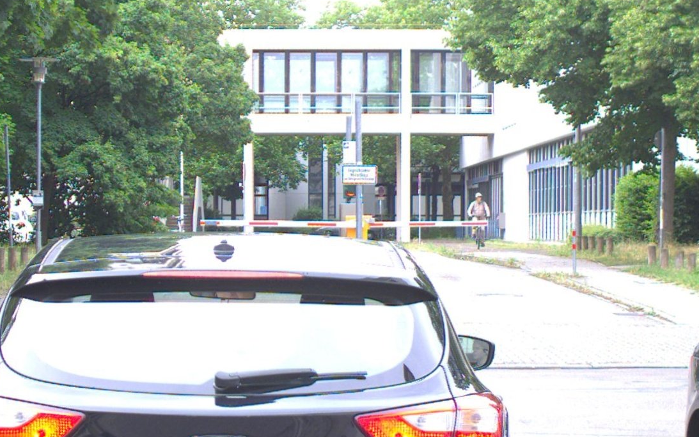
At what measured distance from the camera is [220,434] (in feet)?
18.2

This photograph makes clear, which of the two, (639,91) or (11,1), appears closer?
(11,1)

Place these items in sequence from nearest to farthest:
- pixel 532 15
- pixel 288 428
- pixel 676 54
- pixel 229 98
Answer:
pixel 288 428 → pixel 676 54 → pixel 532 15 → pixel 229 98

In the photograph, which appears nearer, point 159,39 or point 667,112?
point 667,112

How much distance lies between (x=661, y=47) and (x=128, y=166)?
16.6 m

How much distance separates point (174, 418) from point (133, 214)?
5670 cm

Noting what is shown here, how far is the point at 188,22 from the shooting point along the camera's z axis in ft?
192

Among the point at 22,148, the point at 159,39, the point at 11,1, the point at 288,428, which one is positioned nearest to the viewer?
the point at 288,428

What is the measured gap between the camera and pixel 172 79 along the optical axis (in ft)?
186

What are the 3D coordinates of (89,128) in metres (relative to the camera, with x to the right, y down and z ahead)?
(-6.70, -2.32, 56.35)

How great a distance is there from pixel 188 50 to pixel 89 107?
127 inches

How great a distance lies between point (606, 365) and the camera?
2363cm

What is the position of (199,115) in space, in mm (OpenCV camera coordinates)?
(-4133, -2833, 60531)

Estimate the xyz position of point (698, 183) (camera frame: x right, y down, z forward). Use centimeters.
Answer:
(875, -88, 5538)

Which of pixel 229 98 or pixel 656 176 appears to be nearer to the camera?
pixel 656 176

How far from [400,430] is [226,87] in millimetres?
59123

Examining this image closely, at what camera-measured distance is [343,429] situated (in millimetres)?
5558

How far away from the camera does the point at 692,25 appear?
42525 millimetres

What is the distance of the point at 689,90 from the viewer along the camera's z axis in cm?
4860

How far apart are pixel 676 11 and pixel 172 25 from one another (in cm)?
2041

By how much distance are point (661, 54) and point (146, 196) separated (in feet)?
54.3

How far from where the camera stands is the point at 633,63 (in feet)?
150

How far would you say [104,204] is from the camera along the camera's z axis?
60.7m
